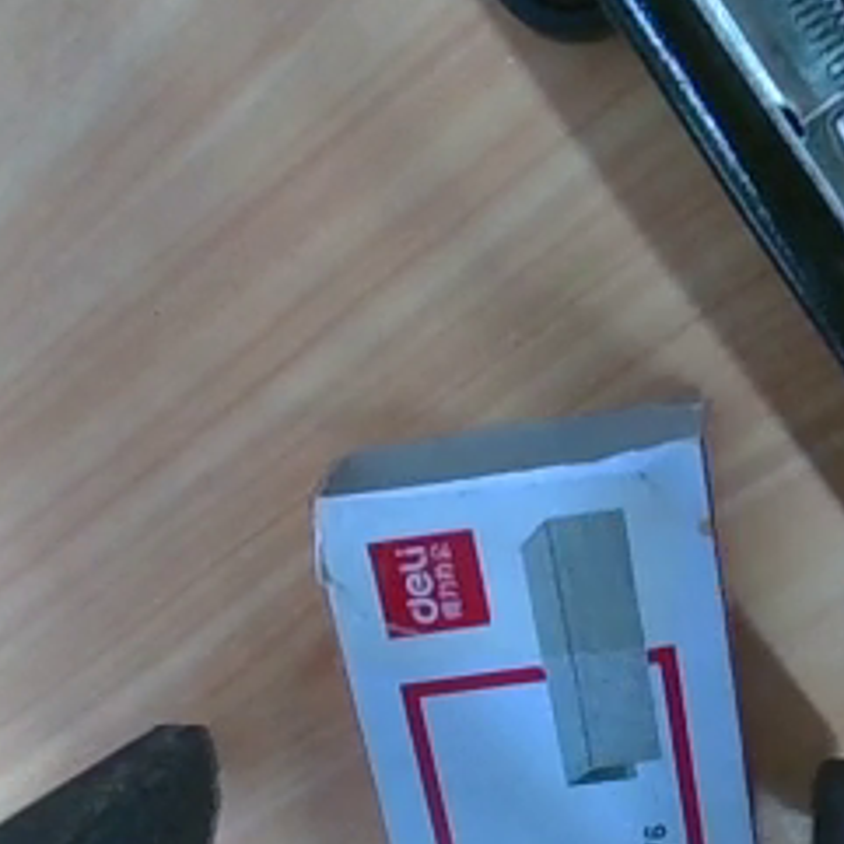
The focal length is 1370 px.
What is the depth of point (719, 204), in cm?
13.1
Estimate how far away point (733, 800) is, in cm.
13.7
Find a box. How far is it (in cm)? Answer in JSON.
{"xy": [527, 586], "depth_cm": 12.9}
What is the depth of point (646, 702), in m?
0.133
